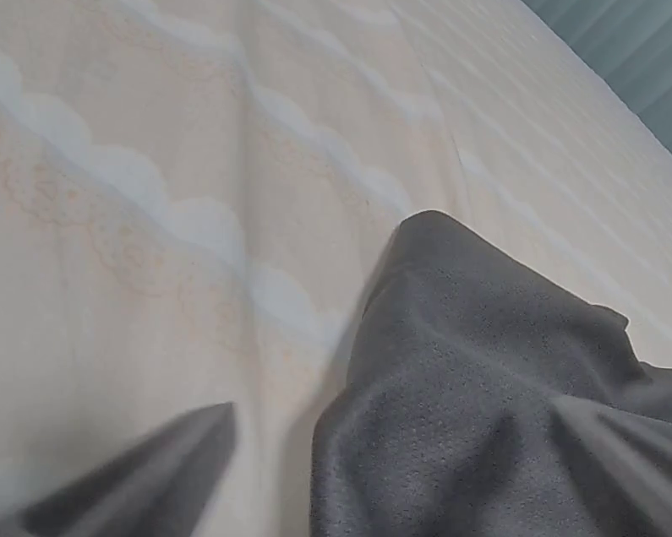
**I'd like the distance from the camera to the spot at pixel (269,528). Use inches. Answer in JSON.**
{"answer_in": 3.7}

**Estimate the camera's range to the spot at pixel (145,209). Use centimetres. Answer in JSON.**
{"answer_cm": 11.5}

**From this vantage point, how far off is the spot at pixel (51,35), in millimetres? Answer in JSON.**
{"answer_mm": 120}

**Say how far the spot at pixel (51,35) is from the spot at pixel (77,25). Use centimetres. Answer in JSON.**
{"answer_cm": 1.2}

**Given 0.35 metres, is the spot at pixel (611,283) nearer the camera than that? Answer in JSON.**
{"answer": true}

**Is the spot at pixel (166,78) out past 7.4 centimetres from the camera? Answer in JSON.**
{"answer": true}

